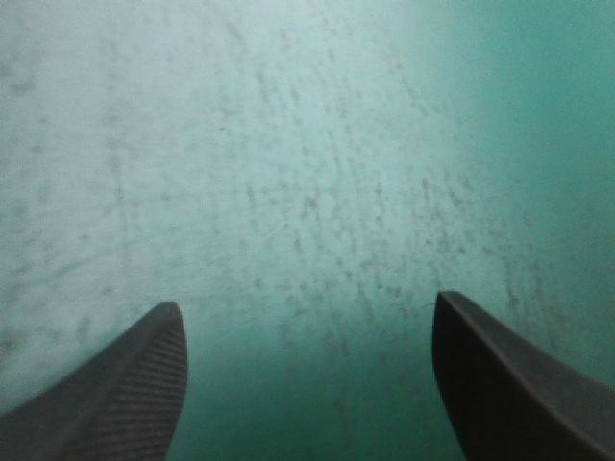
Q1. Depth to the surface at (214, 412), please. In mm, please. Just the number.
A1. 150

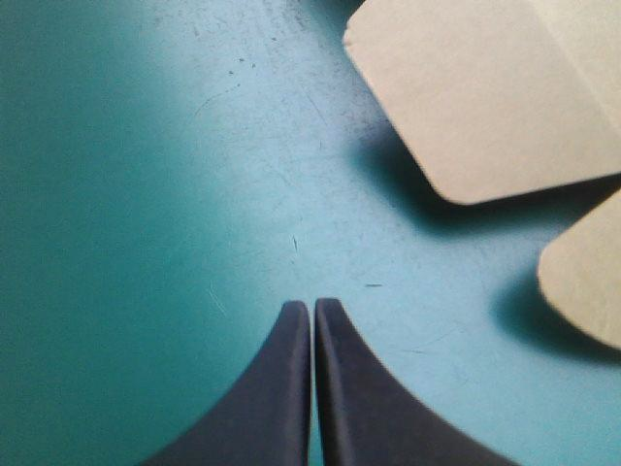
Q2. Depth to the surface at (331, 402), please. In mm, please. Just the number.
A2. 77

